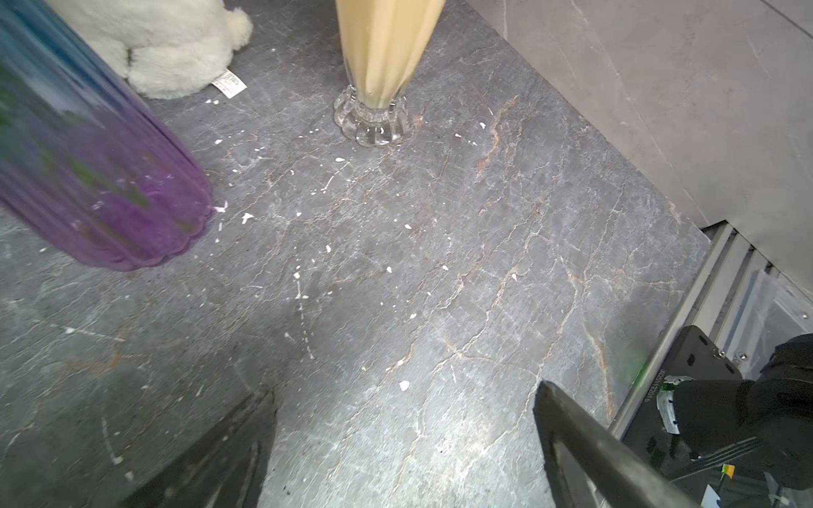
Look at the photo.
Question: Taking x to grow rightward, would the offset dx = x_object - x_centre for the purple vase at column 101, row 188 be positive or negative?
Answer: Negative

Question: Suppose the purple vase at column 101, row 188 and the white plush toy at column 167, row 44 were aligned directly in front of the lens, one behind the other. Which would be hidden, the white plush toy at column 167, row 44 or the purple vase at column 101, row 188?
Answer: The white plush toy

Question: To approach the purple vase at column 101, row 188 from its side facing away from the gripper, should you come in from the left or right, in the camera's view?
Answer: Left

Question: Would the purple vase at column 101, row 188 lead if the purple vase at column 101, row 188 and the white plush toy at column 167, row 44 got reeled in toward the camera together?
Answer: Yes

